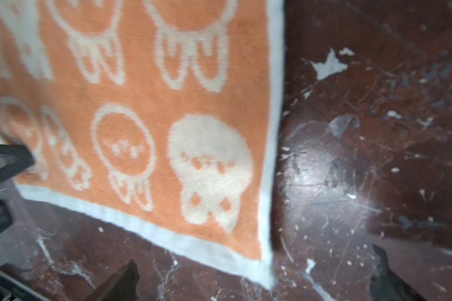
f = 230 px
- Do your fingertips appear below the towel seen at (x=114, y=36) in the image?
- yes
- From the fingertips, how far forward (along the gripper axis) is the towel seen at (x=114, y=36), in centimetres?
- 7.0 cm
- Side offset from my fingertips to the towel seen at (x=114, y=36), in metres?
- 0.068 m left
